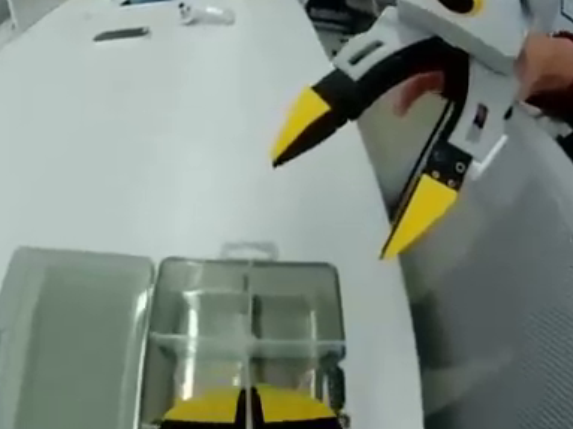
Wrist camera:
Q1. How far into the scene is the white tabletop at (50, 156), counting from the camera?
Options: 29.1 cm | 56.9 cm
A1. 29.1 cm

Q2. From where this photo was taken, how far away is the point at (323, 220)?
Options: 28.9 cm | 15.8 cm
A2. 28.9 cm

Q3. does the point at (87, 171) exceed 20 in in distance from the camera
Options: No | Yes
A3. No

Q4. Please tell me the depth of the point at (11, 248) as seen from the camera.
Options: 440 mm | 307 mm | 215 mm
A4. 215 mm

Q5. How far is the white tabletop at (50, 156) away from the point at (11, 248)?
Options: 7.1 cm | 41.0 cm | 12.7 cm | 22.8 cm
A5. 12.7 cm

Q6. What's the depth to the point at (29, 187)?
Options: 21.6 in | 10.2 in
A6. 10.2 in

